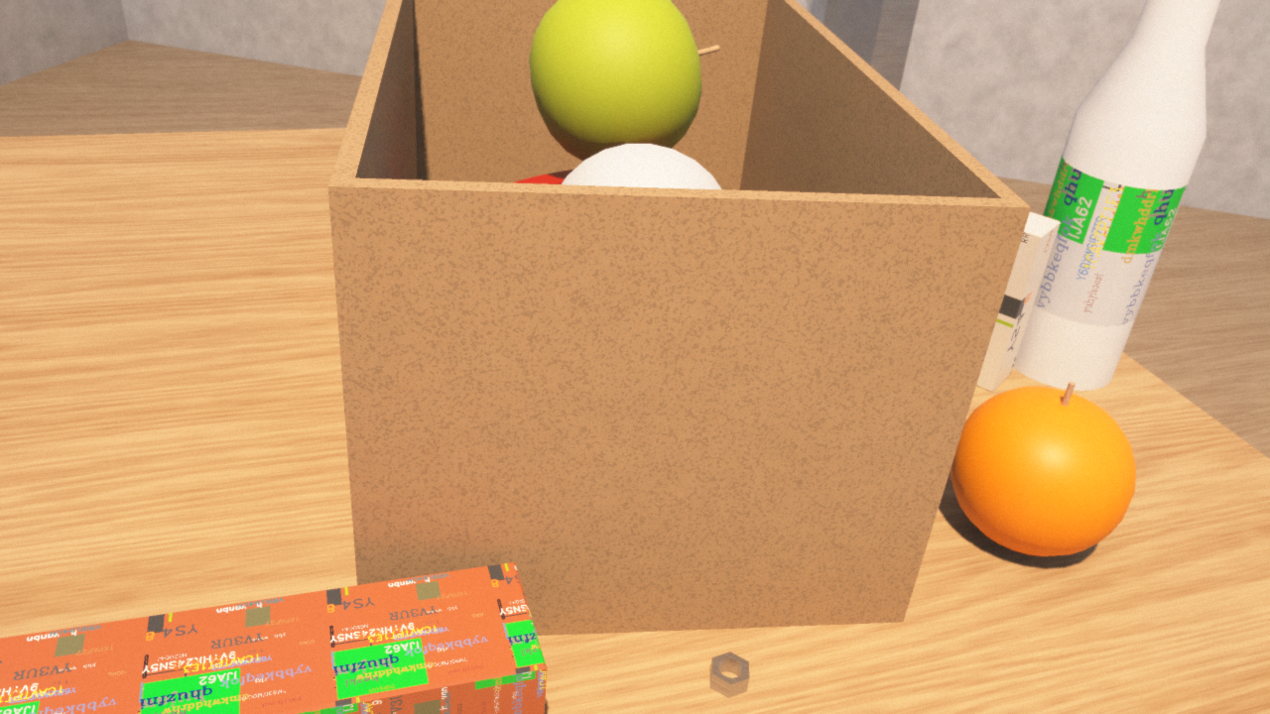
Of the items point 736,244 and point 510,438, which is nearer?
point 736,244

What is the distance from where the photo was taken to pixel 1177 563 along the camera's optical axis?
43.3 centimetres

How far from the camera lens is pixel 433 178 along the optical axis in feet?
1.90

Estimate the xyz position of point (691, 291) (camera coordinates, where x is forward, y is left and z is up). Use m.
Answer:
(0.301, -0.016, 0.019)

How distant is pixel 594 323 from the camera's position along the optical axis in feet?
0.99

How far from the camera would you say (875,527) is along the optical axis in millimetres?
361

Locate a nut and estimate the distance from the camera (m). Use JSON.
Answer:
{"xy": [732, 666], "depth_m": 0.359}

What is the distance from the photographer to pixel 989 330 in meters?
0.32

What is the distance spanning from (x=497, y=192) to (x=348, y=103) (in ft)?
11.32

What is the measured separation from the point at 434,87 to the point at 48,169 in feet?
1.01

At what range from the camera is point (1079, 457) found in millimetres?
392

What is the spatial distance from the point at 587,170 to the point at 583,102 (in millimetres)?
98

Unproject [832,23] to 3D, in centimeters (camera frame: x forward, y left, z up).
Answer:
(164.8, -31.8, 53.7)

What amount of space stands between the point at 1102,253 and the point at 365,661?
0.40 meters

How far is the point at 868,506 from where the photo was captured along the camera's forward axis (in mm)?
356

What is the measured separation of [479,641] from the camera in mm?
312

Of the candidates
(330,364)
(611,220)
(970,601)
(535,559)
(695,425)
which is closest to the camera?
(611,220)

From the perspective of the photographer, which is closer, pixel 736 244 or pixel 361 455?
pixel 736 244
